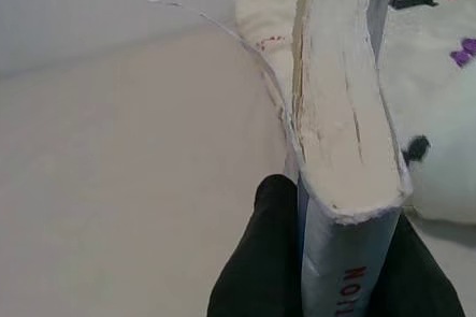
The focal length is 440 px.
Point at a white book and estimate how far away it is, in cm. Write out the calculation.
Position in the image: (355, 187)
Endpoints: (296, 154), (397, 150)
Apparent span = sqrt((397 - 296)^2 + (154 - 150)^2) = 101 px
Actual span ≈ 1.5 cm
Distance = focal length * actual span / apparent span = 440 * 1.5 / 101 = 6.5 cm
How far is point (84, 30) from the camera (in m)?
0.821
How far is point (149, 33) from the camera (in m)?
0.836
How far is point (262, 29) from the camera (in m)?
0.663
